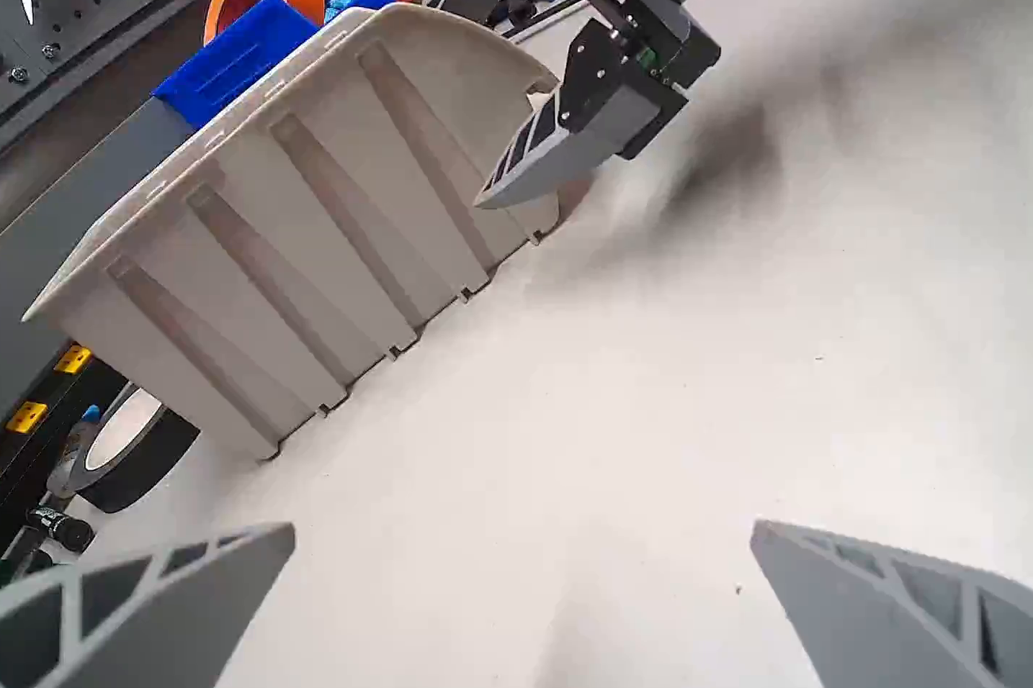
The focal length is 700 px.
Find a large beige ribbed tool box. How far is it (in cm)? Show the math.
Pixel: (286, 254)
Opposite edges: (133, 381), (525, 53)
Size in pixels = √((525 − 133)² + (381 − 53)²) = 511 px
Physical size ≈ 22.4 cm
Distance from the camera = focal length × physical size ÷ size in pixels = 700 × 22.4 ÷ 511 = 30.7 cm
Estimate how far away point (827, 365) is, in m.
0.190
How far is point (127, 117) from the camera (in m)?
0.576
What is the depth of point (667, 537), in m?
0.181
